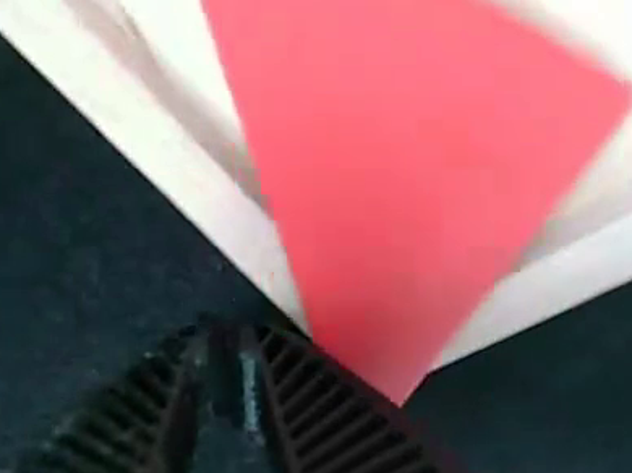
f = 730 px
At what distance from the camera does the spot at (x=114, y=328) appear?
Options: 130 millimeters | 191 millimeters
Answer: 130 millimeters
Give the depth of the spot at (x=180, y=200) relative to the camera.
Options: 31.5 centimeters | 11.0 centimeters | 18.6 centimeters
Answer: 11.0 centimeters
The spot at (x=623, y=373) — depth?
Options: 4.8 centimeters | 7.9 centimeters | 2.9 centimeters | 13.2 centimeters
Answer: 13.2 centimeters
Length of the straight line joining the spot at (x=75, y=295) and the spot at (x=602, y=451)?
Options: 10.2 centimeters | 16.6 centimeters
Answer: 10.2 centimeters
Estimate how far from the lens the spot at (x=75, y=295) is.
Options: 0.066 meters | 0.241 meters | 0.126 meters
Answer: 0.126 meters
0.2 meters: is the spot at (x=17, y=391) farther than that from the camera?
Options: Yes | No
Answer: No
